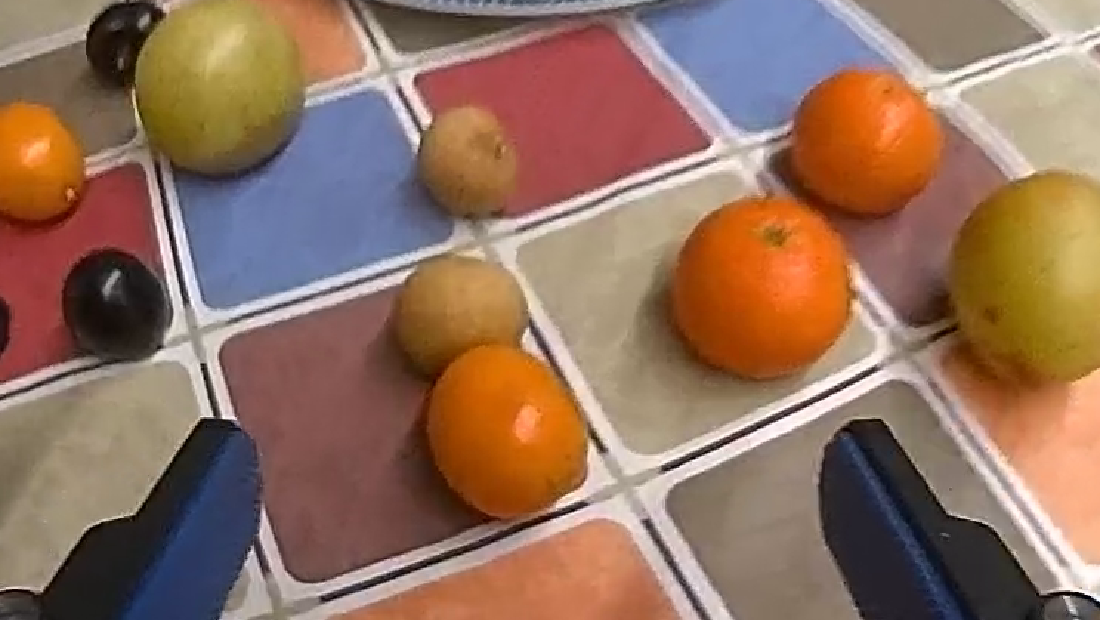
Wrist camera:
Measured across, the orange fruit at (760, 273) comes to 3.9 centimetres.
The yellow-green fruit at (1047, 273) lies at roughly 17.4 centimetres from the camera.
